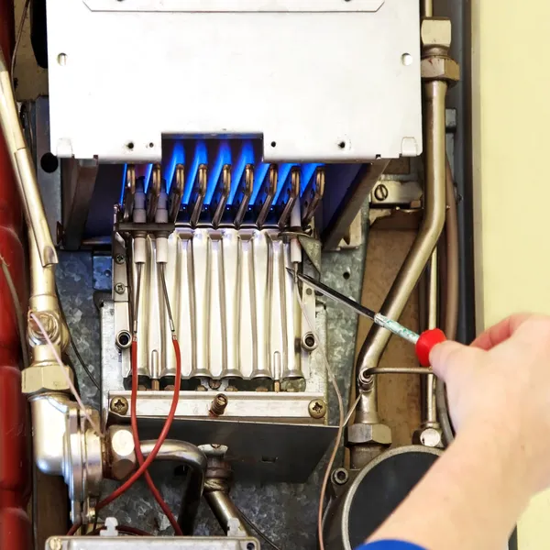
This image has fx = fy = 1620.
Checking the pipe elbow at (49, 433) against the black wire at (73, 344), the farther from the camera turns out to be the black wire.
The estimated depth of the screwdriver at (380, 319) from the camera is 1.25 meters.
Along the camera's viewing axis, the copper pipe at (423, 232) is 1.41 meters out.
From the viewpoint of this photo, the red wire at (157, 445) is 1.22 meters away.
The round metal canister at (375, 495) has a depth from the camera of 1.30 meters.
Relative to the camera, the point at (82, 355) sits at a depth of 1.42 meters.
